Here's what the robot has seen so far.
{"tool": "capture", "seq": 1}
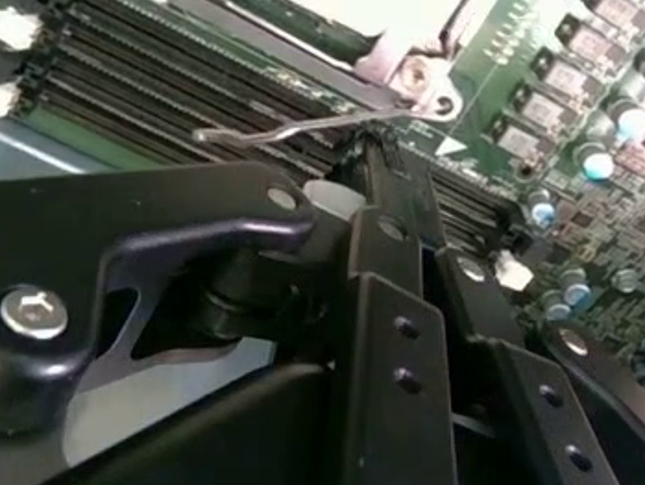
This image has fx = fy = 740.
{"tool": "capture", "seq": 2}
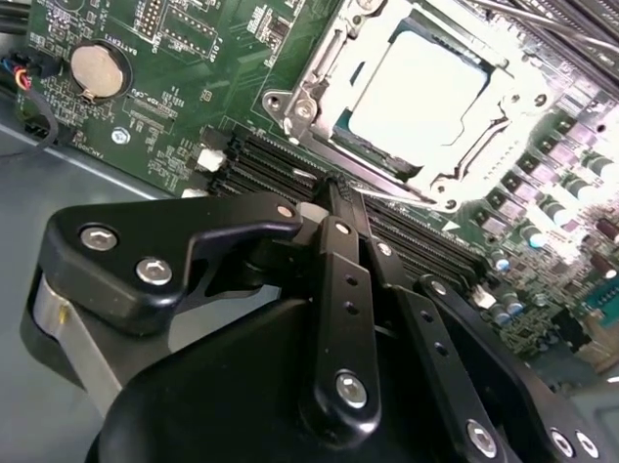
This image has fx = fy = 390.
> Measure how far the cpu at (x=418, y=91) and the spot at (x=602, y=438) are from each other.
16.9 cm or so.
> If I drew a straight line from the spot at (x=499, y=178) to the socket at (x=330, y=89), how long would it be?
They're about 8.9 cm apart.
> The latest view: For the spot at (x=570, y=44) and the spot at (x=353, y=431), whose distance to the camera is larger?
The spot at (x=570, y=44) sits farther back.
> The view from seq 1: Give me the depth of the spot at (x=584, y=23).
Somewhere near 18.4 cm.
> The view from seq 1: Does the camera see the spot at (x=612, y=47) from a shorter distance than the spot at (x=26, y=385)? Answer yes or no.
No
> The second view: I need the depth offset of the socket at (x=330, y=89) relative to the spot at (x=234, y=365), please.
by 8.3 cm
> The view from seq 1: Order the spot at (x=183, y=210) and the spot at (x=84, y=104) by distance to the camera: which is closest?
It's the spot at (x=183, y=210).
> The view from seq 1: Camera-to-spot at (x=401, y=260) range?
Somewhere near 11.6 cm.
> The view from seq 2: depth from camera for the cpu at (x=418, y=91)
Looks like 15.0 cm.
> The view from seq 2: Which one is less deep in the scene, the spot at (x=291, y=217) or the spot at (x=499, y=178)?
Looks like the spot at (x=291, y=217).
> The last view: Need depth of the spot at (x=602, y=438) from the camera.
It's about 16.8 cm away.
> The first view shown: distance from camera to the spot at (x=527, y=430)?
The camera is 8.8 cm from the spot at (x=527, y=430).
